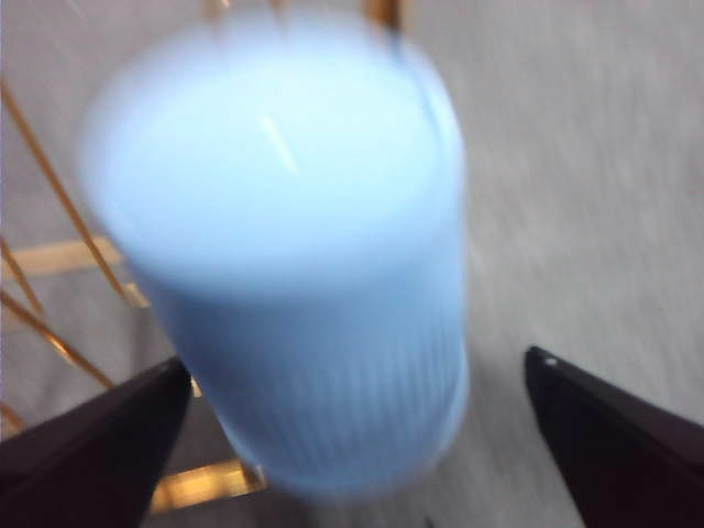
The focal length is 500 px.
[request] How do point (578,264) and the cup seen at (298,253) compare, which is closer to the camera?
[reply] the cup seen at (298,253)
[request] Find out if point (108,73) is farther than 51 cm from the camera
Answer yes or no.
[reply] no
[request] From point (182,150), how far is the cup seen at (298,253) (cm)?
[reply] around 3.2 cm
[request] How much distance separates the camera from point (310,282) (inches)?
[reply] around 3.1 in
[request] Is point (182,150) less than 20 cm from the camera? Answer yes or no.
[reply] yes
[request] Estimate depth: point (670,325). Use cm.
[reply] around 25.2 cm
